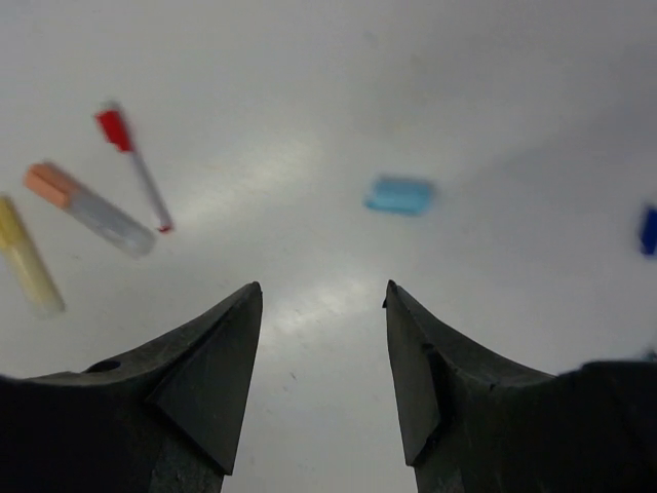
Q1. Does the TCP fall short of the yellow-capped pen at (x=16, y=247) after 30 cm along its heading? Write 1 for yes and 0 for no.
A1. 0

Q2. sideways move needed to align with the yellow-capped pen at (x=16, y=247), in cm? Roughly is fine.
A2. left 29 cm

